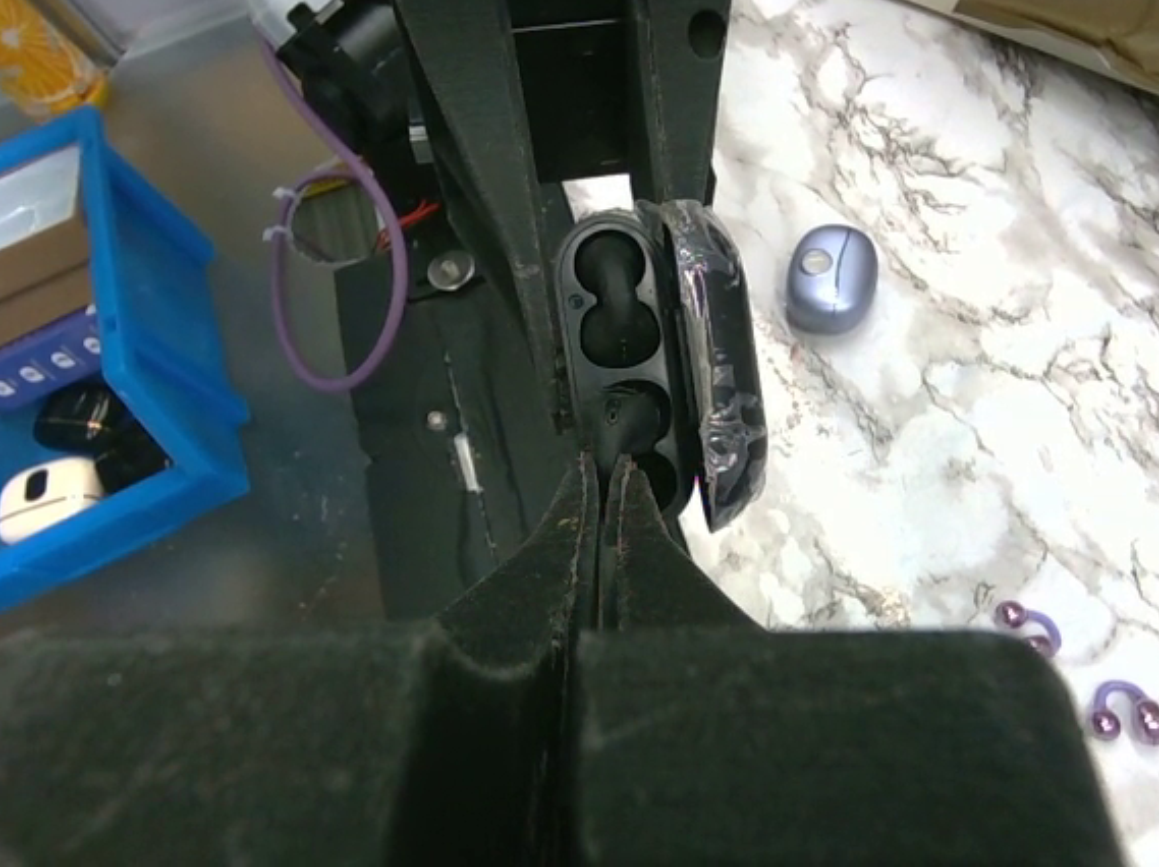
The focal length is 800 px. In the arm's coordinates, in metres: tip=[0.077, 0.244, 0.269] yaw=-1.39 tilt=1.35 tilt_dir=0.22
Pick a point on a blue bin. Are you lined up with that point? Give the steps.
Blue bin: pixel (163, 363)
Where the gripper would land if it went straight down: (720, 674)
Gap right in the image ≈ -0.273 m
Gap up in the image ≈ 0.148 m
Image right, in the arm's axes = (cos(yaw), sin(yaw)) = (cos(-1.39), sin(-1.39)) = (0.180, -0.984)
Image up, in the arm's axes = (-sin(yaw), cos(yaw)) = (0.984, 0.180)
Move = gap right · image right + gap up · image up = -0.273 · (0.180, -0.984) + 0.148 · (0.984, 0.180) = (0.096, 0.295) m
Target = tip + move = (0.077, 0.244) + (0.096, 0.295) = (0.173, 0.539) m
Length of the move = √(0.096² + 0.295²) = 0.310 m
Lined up (within 0.02 m)? 0.310 ≥ 0.02, so no
